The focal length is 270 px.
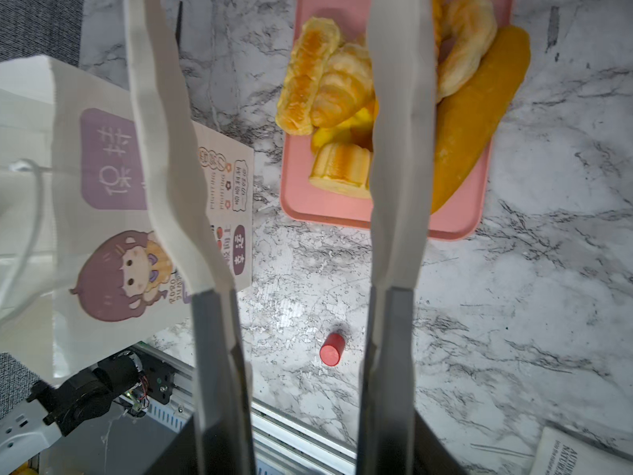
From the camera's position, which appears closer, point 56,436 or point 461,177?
point 461,177

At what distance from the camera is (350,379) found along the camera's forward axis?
0.403 meters

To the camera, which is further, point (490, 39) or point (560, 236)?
point (560, 236)

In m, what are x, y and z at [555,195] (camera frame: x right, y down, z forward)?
(0.273, -0.046, 0.313)

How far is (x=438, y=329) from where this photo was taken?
36.1 cm

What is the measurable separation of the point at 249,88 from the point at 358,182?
0.850 ft

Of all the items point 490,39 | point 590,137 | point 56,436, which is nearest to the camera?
point 490,39

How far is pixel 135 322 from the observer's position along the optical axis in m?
0.240

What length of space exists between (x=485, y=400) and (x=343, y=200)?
301 mm

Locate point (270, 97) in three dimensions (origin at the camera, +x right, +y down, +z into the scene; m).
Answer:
(-0.073, -0.206, 0.408)

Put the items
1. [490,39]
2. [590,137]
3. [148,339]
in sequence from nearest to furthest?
1. [490,39]
2. [590,137]
3. [148,339]

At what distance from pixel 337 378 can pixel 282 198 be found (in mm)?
269

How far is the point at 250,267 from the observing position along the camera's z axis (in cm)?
43.4

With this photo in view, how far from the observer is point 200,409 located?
0.064 metres

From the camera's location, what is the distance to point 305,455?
43.7cm

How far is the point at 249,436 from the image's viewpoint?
68 millimetres

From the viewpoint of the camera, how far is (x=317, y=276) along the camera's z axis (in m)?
0.407

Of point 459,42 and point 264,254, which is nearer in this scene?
point 459,42

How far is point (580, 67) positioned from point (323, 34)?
29.2cm

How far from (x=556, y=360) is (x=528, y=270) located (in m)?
0.101

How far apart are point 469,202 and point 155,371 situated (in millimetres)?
605

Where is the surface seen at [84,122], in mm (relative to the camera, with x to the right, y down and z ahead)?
(-168, -78, 183)

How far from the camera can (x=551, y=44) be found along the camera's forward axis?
302 mm
